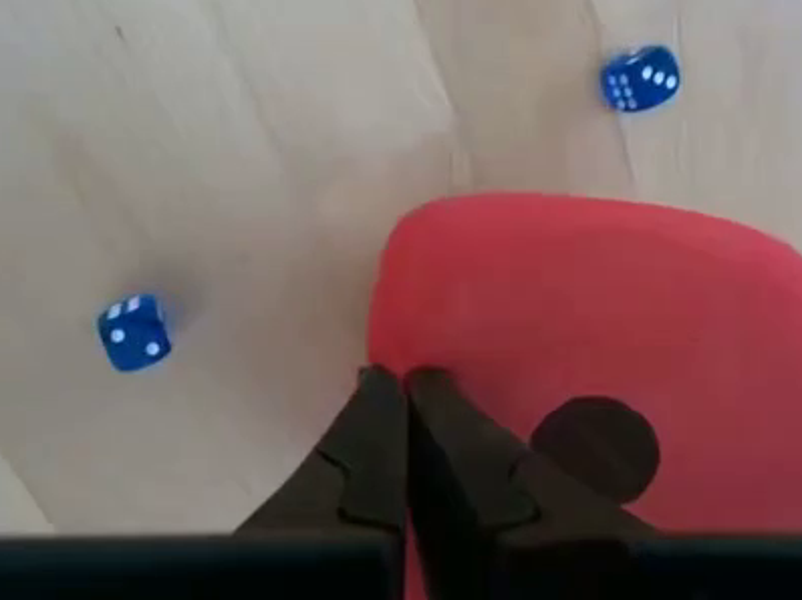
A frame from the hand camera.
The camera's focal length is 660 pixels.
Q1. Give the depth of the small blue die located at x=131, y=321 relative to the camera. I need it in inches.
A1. 5.8 inches

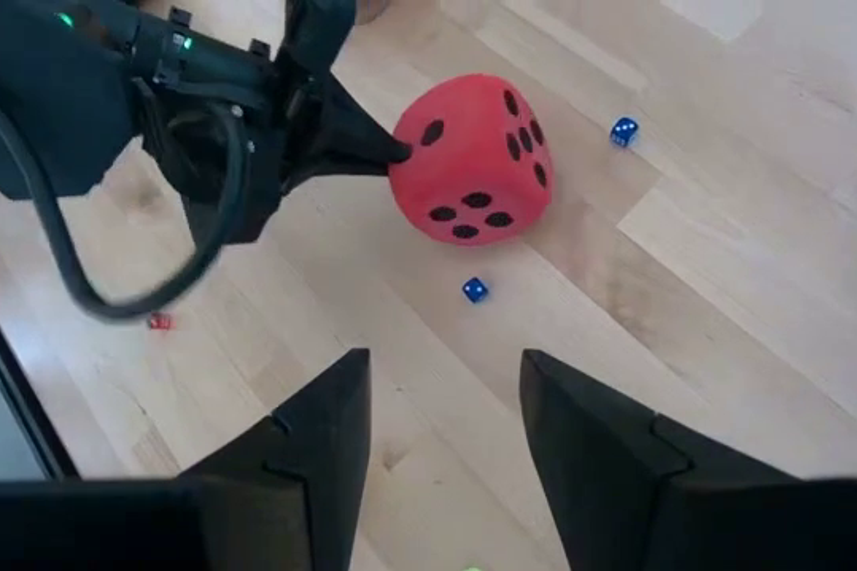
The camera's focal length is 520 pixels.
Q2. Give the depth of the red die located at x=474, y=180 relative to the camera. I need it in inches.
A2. 11.7 inches

